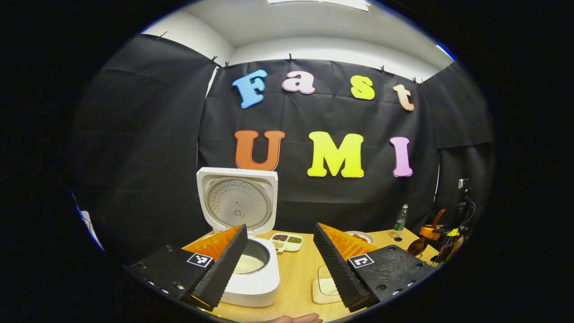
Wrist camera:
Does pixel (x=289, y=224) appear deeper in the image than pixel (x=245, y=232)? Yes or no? yes
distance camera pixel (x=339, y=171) 29.4 inches
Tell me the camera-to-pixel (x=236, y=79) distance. 32.1 inches
